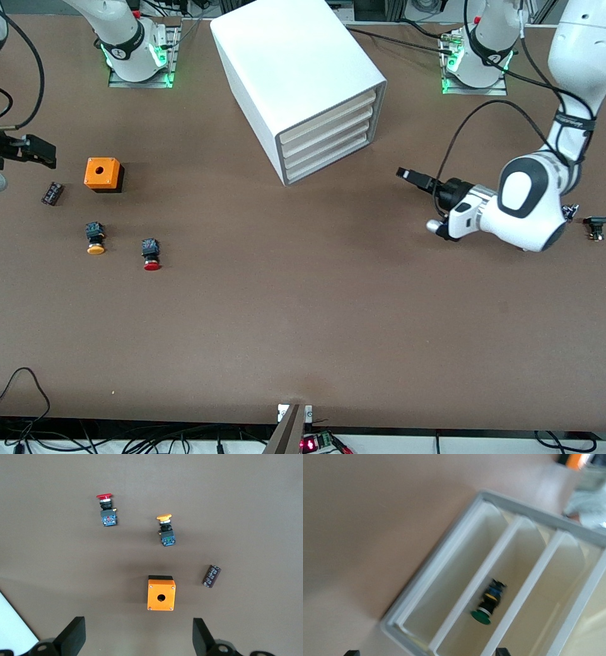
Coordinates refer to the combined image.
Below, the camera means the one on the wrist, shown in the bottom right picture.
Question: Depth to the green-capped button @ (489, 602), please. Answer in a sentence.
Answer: The estimated depth of the green-capped button @ (489, 602) from the camera is 16.7 inches.

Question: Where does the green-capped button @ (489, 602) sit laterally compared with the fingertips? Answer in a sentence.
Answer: Relative to the jaws, the side-to-side position of the green-capped button @ (489, 602) is 3.7 inches to the right.

